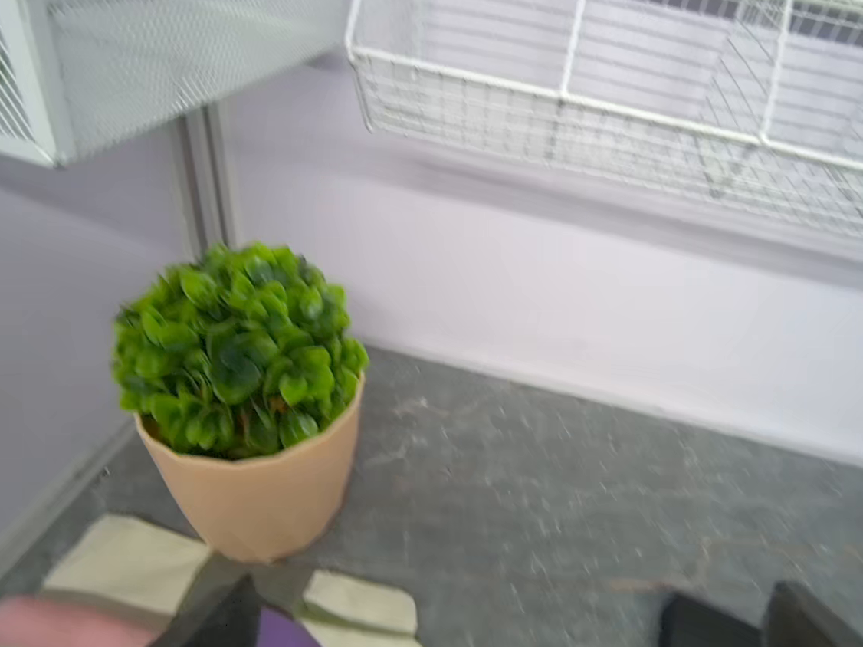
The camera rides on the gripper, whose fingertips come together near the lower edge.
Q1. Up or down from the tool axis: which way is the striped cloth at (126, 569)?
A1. Down.

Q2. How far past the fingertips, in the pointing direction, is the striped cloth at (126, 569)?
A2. 182mm.

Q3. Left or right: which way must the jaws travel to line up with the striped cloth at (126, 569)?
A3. Left.

